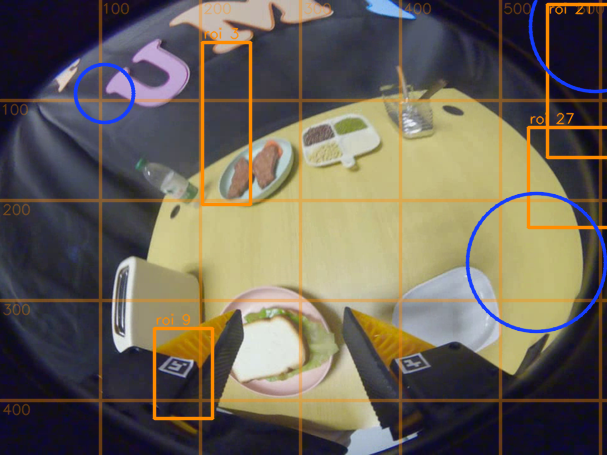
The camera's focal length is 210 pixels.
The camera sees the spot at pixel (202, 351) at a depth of 7.8 centimeters.
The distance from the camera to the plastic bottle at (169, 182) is 42.8 centimeters.
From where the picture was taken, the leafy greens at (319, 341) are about 23.4 centimeters away.
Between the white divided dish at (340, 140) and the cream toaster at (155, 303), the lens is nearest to the cream toaster.
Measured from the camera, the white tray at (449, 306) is 19.7 centimeters away.
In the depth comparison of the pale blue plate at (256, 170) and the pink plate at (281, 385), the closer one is the pink plate.
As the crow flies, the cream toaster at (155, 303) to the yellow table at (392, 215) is 42.2 centimeters.
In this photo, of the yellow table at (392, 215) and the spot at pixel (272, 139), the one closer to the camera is the yellow table at (392, 215).
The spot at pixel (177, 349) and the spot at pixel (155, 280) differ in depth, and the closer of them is the spot at pixel (177, 349).
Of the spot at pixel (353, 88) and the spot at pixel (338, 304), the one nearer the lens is the spot at pixel (338, 304).
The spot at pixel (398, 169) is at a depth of 33.6 centimeters.
